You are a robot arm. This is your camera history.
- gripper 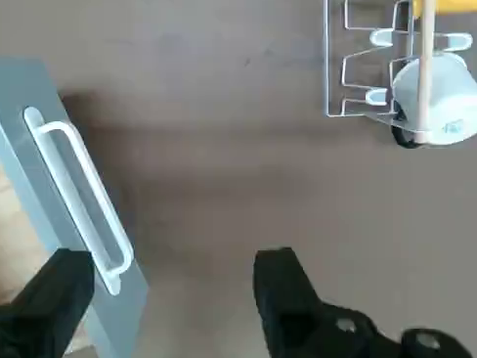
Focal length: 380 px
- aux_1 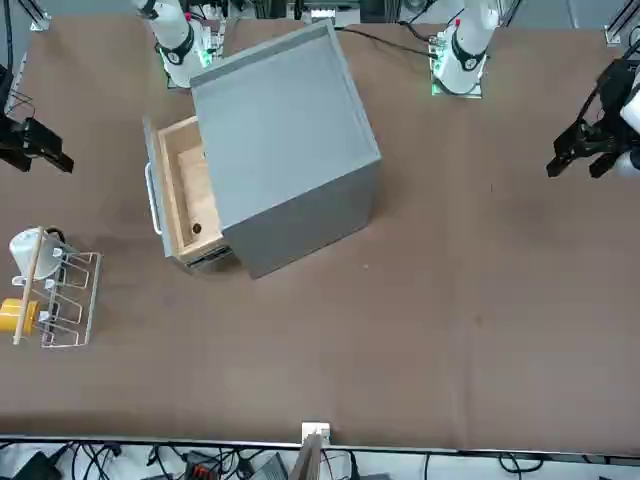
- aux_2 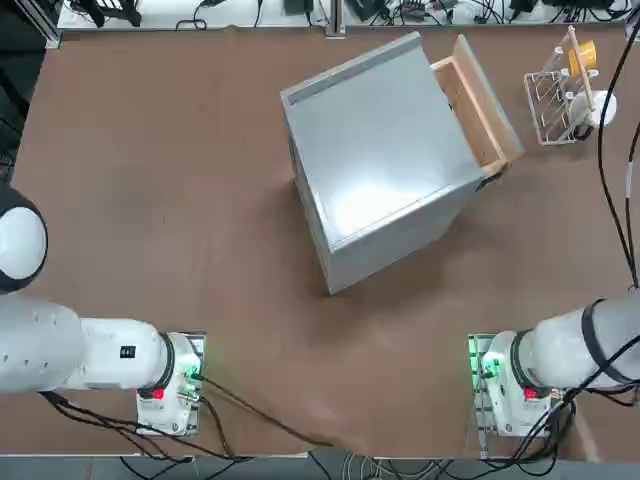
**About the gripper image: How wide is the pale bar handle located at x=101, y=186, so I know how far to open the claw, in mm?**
41

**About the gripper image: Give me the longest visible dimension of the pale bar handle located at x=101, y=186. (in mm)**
167

